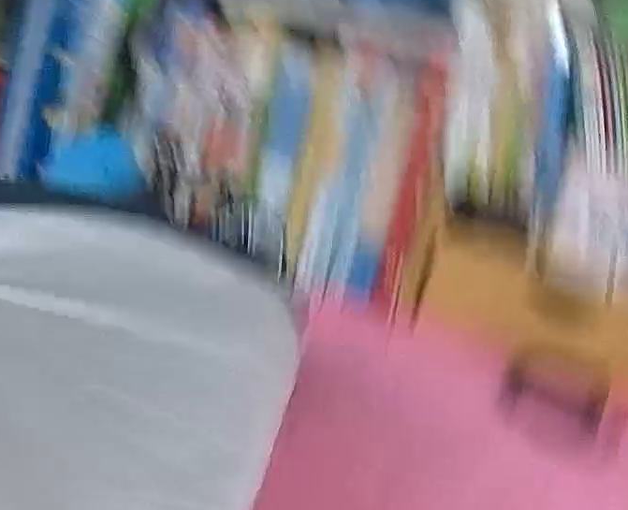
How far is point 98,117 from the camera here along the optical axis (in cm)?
55.7

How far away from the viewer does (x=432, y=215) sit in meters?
0.569

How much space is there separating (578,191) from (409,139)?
0.485 feet

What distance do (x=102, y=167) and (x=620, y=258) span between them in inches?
16.90

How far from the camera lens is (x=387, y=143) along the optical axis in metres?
0.589

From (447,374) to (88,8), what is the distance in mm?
404

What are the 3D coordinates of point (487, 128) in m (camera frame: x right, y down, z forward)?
(0.157, -0.117, 0.613)

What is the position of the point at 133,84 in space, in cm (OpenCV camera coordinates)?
(-14.3, -14.6, 55.9)

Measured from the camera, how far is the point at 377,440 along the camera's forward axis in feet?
1.171

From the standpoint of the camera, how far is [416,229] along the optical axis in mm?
576

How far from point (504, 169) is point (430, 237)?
0.374 ft

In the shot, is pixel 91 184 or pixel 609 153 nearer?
pixel 91 184

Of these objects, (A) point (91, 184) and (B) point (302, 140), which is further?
(B) point (302, 140)

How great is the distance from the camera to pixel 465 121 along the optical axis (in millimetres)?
613

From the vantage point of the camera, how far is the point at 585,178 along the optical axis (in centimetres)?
55.6

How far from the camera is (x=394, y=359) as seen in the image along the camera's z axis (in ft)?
1.607
